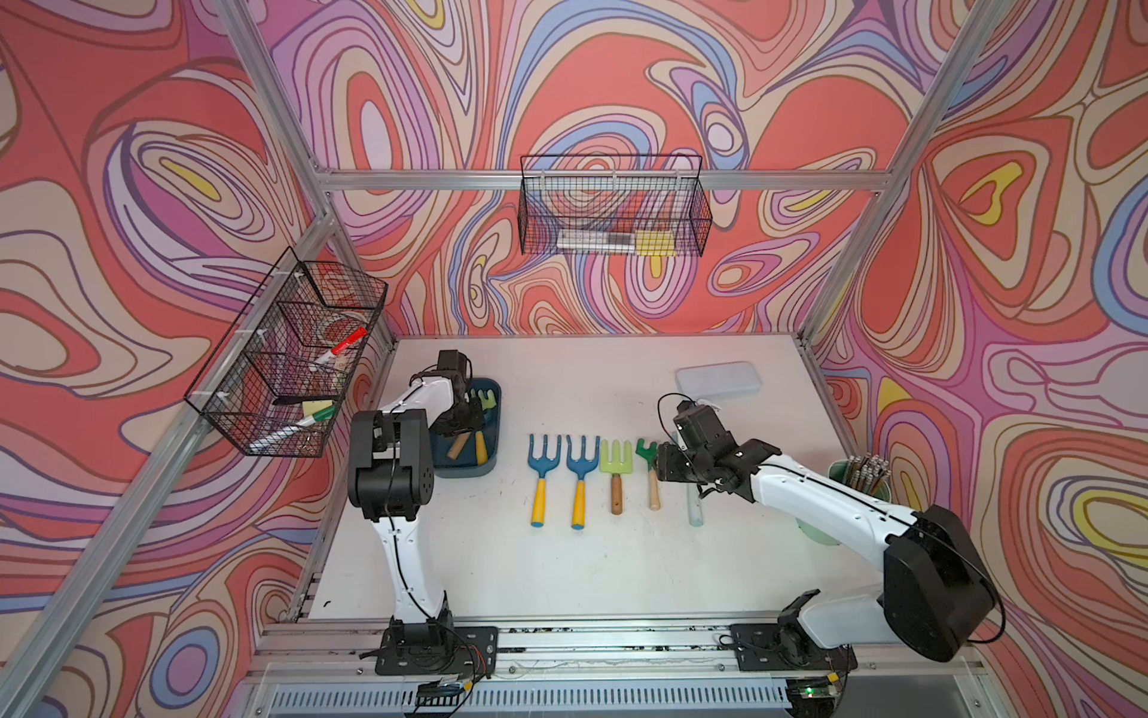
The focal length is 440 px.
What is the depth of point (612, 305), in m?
1.20
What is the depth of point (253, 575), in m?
0.75
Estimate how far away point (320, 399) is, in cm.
74.9
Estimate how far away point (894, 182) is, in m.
0.90
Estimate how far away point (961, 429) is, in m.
0.76
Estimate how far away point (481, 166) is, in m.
0.92
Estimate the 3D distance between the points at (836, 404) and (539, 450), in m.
0.78
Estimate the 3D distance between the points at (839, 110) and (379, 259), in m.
1.03
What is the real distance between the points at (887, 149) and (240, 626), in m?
1.48
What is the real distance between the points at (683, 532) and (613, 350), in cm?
55.4
